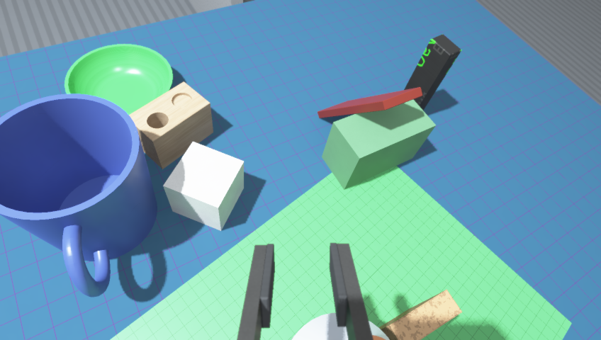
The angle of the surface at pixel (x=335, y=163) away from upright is 0°.
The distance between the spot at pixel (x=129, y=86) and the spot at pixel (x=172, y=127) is 11.1 cm.
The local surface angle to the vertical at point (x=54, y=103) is 4°.
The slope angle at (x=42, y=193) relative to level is 86°.
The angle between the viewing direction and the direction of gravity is 33°.
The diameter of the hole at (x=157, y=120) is 1.8 cm.
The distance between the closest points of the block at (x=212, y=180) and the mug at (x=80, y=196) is 1.0 cm.
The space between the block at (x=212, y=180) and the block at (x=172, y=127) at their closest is 2.4 cm.
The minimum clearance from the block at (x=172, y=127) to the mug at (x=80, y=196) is 1.7 cm.
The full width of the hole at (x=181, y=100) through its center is 1.8 cm.
